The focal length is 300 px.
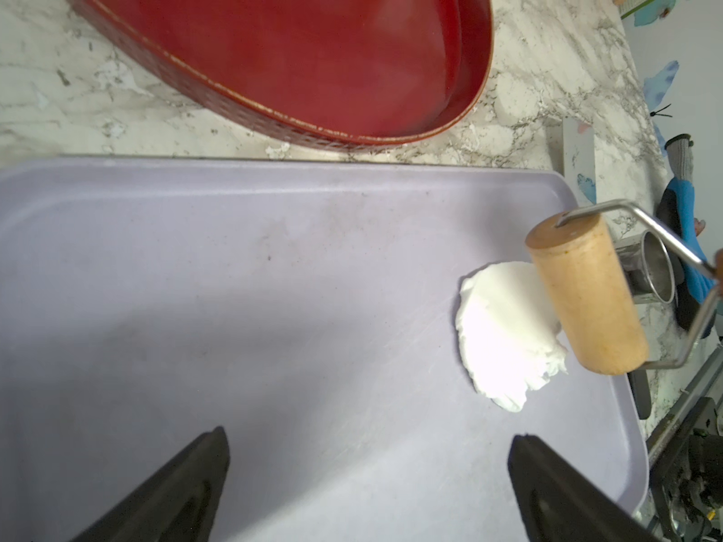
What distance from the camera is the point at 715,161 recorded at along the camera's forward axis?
0.48 meters

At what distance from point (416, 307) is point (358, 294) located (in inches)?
1.54

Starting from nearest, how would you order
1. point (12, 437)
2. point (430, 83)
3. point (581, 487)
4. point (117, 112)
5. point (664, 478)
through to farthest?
1. point (581, 487)
2. point (12, 437)
3. point (117, 112)
4. point (430, 83)
5. point (664, 478)

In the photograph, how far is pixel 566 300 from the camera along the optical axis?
168 mm

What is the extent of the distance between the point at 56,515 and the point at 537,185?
339 mm

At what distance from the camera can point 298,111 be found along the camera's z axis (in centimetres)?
16.5

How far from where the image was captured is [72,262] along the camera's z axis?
0.358 feet

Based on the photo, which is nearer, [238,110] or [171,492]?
[171,492]

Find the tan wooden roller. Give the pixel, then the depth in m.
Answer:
(587, 301), 0.161 m

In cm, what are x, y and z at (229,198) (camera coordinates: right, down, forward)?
(-5.9, -3.0, 13.9)

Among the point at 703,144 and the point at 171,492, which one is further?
the point at 703,144

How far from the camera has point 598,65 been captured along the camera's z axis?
16.31 inches

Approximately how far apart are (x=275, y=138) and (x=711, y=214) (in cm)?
70.7

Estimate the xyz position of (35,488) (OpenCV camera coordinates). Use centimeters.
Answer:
(-10.0, 6.3, 9.4)

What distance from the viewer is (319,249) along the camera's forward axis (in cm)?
15.6

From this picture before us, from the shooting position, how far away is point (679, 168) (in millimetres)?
397

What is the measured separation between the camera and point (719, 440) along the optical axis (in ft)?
0.97

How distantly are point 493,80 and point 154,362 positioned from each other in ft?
1.05
